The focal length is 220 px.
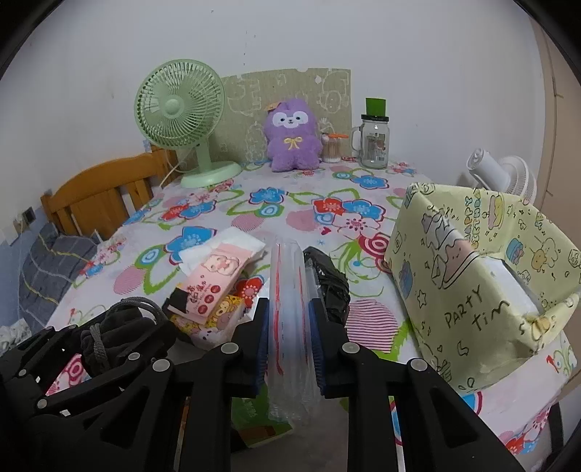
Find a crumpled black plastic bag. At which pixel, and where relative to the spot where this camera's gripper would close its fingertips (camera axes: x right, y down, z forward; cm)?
(329, 281), offset (3.0, -1.2, 3.9)

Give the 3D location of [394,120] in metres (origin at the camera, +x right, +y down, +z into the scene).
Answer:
(0.326, -0.398, 0.552)

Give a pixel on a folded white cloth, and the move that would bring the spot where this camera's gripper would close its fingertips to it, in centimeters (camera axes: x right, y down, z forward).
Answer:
(232, 241), offset (-6.3, -4.5, 11.5)

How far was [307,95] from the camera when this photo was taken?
0.528 m

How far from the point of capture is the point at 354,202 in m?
0.363

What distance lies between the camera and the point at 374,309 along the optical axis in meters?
0.187

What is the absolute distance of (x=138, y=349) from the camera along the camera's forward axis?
0.093m

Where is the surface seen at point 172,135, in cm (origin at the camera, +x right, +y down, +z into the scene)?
(-25.3, -24.6, 39.5)

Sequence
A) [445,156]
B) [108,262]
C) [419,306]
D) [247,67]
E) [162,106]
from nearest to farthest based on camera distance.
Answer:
[419,306]
[108,262]
[162,106]
[247,67]
[445,156]

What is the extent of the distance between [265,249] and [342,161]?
17.12 inches

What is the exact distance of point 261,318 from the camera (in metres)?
0.097

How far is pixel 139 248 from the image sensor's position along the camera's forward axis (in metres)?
0.302

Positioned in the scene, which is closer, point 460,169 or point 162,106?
point 162,106

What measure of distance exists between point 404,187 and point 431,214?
336 mm

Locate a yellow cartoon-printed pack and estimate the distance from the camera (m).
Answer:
(214, 320), 0.165 m

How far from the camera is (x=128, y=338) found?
3.96 inches

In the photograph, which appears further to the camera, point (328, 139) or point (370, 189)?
point (328, 139)

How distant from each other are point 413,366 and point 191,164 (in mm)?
754

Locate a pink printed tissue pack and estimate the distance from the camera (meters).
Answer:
(216, 280), 0.187 meters

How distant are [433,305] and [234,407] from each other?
0.469 feet

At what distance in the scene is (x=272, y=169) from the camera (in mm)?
531
